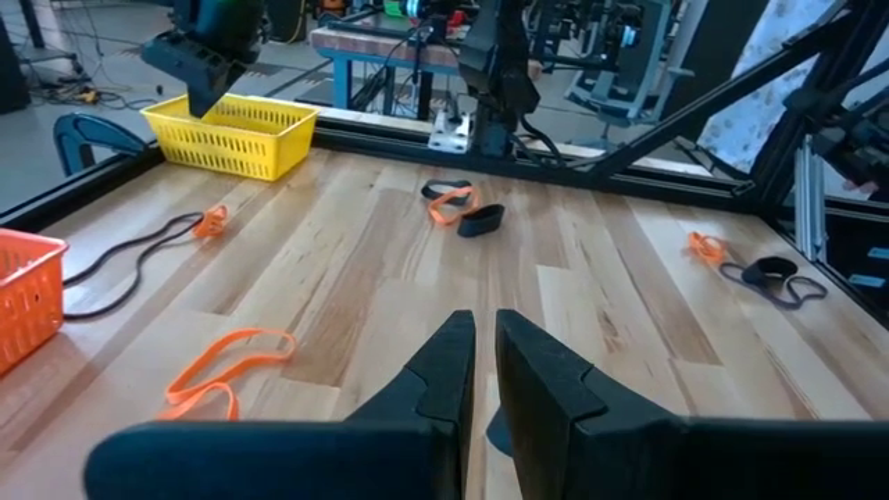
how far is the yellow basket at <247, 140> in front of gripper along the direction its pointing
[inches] ~14.3 in
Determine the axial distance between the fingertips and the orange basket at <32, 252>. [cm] ~14.3 cm
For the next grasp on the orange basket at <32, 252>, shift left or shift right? left
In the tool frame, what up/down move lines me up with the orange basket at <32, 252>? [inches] 1.2 in down
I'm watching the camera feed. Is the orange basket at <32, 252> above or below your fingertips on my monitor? above
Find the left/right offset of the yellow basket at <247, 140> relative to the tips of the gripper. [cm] 21.2 cm to the left
